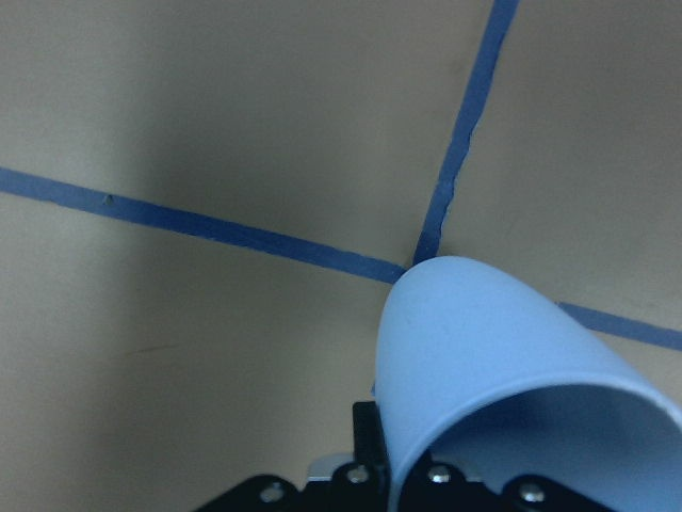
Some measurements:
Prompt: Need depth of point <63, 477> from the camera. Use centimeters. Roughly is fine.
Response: 24 centimeters

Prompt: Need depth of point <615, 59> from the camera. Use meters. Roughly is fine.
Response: 0.21 meters

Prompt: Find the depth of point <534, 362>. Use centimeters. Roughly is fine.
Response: 11 centimeters

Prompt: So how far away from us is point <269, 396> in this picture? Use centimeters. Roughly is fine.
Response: 24 centimeters

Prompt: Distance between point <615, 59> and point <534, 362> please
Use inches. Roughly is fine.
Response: 6 inches

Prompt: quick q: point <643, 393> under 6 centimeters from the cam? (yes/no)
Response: No

